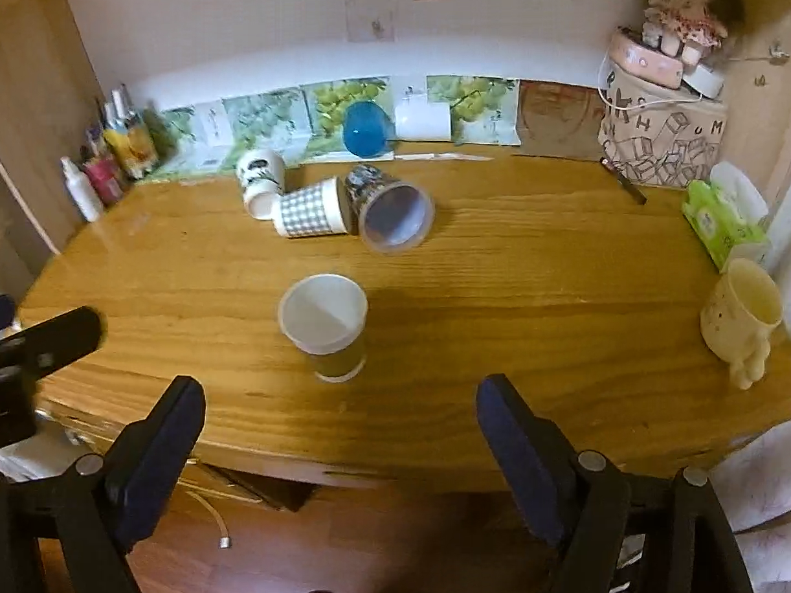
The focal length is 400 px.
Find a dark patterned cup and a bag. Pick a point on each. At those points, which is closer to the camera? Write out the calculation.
Dark patterned cup: at (391, 209), depth ~ 46.1 cm
Bag: at (667, 118), depth ~ 41.1 cm
Comparison: 41.1 < 46.1
Closer: bag
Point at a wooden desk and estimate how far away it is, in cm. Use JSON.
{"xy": [531, 307], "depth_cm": 39.6}
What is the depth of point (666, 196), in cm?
48.0
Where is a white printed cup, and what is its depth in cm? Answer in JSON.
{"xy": [260, 182], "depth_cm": 53.0}
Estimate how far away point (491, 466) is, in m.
0.294
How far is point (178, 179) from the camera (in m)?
0.693
